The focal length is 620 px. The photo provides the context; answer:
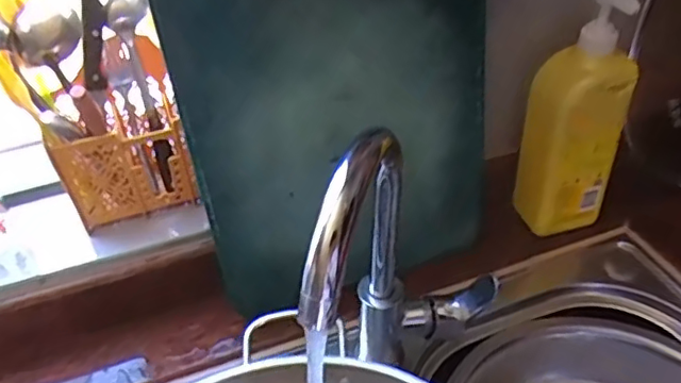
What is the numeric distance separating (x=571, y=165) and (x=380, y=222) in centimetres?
28.7

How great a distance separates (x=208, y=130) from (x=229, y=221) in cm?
9.5

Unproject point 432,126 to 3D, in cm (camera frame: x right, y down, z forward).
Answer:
(9.5, -6.8, 64.0)

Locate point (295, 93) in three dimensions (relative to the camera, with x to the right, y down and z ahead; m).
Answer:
(-0.042, -0.092, 0.578)

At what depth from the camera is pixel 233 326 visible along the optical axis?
2.213ft

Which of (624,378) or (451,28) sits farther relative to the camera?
(624,378)

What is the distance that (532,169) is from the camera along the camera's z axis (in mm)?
706

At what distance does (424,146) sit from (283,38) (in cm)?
18.7

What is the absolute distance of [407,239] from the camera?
2.173 feet

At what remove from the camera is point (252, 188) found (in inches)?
23.33

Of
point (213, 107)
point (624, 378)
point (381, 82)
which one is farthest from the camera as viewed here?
point (624, 378)

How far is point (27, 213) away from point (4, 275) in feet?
0.228

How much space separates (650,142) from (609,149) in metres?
0.103

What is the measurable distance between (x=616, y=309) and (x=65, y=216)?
0.629m

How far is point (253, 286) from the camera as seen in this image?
625 mm

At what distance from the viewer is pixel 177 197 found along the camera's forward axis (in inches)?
26.75

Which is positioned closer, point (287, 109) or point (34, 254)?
point (287, 109)

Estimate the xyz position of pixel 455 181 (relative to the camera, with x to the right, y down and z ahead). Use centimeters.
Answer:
(12.5, -1.1, 67.2)

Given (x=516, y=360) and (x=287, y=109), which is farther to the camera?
(x=516, y=360)

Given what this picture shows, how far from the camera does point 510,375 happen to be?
2.273 ft

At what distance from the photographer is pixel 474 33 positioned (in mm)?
603

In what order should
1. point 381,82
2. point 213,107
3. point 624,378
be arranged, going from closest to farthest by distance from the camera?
point 213,107 → point 381,82 → point 624,378

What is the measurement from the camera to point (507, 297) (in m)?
0.724
